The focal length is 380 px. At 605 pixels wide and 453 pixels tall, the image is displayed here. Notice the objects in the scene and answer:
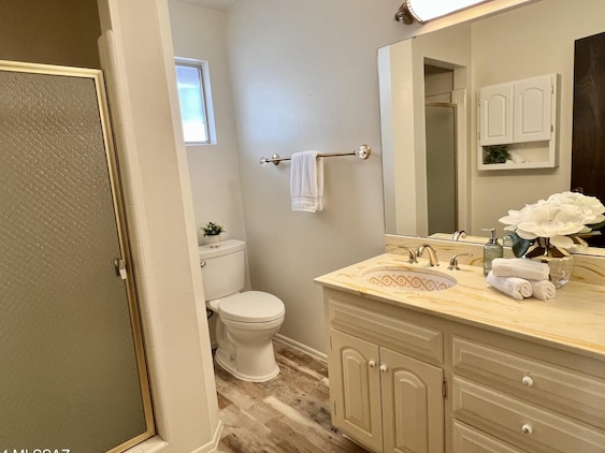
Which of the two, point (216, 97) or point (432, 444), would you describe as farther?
point (216, 97)

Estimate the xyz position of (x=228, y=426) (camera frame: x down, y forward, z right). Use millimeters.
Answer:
(1083, 2074, -400)

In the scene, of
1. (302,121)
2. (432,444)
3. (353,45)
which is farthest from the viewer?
(302,121)

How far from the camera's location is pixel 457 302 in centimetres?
134

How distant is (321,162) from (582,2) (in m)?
1.39

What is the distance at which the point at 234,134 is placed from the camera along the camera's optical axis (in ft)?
9.76

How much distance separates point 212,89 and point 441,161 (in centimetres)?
182

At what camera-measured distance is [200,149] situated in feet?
9.18

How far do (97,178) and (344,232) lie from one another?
1357 mm

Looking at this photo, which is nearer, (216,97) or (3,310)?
(3,310)

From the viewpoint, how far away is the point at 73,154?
4.99 ft

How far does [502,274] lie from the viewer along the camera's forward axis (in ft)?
4.49

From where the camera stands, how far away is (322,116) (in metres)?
2.30

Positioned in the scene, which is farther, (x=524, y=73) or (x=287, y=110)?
(x=287, y=110)

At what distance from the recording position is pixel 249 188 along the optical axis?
117 inches

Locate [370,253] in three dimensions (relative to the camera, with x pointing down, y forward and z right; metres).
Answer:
(0.16, 2.19, 0.39)

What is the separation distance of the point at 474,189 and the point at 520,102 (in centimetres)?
40

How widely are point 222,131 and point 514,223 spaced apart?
7.17ft

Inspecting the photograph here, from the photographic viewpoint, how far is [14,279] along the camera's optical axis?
4.83 feet

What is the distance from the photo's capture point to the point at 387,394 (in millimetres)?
1540

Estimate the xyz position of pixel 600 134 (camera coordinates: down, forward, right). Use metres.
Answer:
(-0.33, 1.35, 1.08)

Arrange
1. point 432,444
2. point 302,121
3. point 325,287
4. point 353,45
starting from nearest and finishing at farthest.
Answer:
1. point 432,444
2. point 325,287
3. point 353,45
4. point 302,121

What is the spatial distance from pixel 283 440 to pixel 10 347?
1277mm
